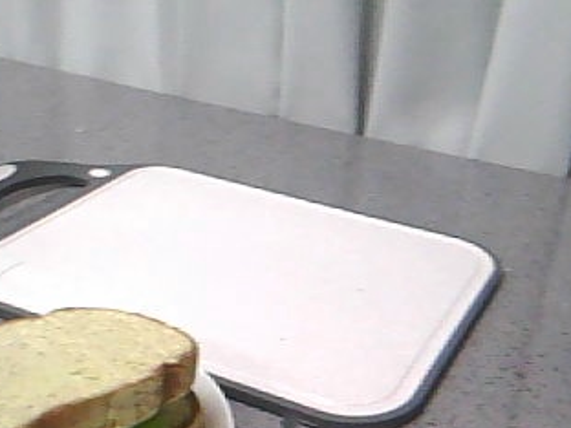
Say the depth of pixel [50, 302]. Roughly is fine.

538 mm

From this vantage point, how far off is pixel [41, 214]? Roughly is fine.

652 mm

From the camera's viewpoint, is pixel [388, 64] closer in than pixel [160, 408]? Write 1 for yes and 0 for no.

0

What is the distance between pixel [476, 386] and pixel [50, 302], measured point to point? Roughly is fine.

254 mm

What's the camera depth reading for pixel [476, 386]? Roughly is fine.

499 mm

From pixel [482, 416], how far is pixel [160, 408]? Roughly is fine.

179 mm

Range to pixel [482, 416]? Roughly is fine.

475 mm

